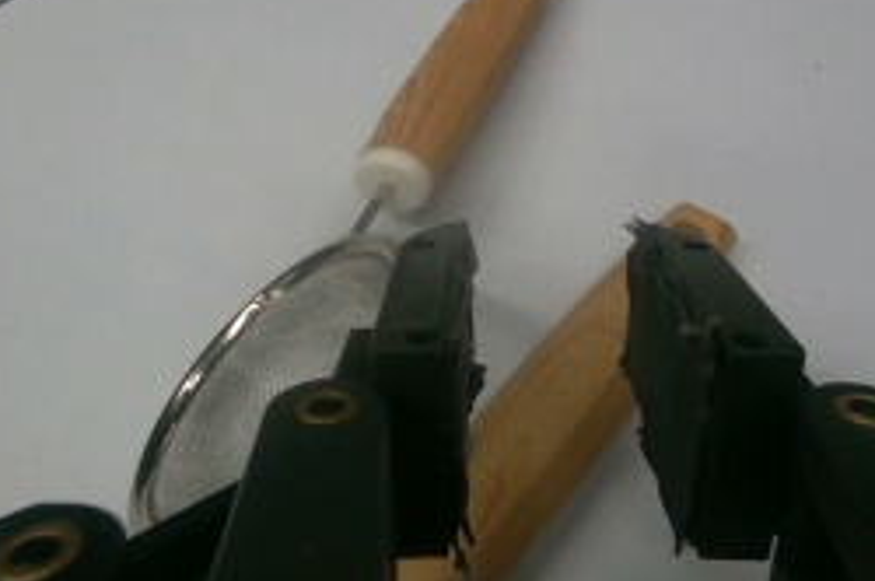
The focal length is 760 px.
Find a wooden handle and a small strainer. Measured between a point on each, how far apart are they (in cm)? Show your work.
Wooden handle: pixel (435, 106), depth ≈ 17.5 cm
Small strainer: pixel (278, 348), depth ≈ 16.3 cm
Gap across the image ≈ 6.3 cm
Depth gap = 17.5 − 16.3 = 1.2 cm
Distance = √(gap across the image² + depth gap²) = √(6.3² + 1.2²) = 6.4 cm
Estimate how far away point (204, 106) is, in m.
0.223
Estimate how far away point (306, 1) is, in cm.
24.5
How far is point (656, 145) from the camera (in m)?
0.197
